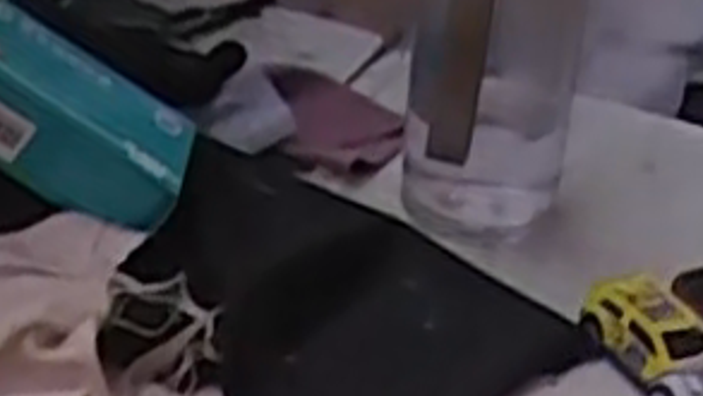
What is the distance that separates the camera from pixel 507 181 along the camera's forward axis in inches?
22.98

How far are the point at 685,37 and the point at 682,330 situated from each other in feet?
2.74

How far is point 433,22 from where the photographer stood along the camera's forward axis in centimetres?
53.9

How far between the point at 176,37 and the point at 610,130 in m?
0.20

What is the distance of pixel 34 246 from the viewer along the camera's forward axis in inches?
20.00

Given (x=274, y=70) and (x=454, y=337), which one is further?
(x=274, y=70)

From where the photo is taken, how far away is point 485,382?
1.644 feet

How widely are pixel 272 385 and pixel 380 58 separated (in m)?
0.23

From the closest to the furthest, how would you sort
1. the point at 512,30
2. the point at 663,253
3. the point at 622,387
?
the point at 622,387 → the point at 512,30 → the point at 663,253

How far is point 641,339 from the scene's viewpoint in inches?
19.38

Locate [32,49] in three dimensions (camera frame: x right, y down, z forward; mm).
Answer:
(-113, -53, 531)

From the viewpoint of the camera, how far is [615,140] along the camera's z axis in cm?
61.7

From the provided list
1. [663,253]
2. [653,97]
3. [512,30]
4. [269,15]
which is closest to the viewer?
[512,30]

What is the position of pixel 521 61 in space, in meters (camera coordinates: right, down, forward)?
(0.065, -0.052, 0.571)

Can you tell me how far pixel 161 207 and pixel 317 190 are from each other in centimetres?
7.2

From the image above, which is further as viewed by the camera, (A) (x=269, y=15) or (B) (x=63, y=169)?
(A) (x=269, y=15)

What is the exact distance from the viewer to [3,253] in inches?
20.14

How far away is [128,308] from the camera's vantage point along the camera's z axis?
0.48 meters

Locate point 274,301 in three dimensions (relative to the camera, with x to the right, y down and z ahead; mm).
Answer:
(-26, 35, 509)

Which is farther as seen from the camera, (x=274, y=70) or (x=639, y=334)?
(x=274, y=70)

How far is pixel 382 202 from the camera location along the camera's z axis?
58.0 centimetres

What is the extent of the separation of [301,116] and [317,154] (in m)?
0.02

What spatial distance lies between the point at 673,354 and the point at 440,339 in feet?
0.26
